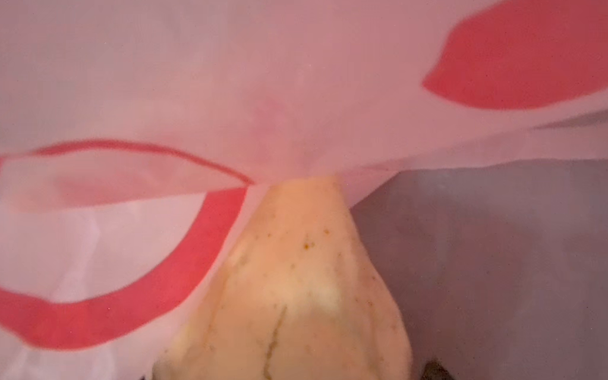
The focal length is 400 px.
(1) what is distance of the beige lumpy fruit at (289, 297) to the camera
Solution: 84 millimeters.
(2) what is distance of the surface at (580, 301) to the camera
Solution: 115 millimeters.
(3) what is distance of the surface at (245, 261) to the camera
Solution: 88 millimeters.
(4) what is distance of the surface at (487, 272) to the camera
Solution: 125 millimeters.
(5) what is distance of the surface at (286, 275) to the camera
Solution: 86 millimeters.
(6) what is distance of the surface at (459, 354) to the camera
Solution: 122 millimeters.
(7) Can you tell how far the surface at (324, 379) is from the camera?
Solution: 80 millimeters.
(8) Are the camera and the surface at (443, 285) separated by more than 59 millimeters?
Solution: Yes.
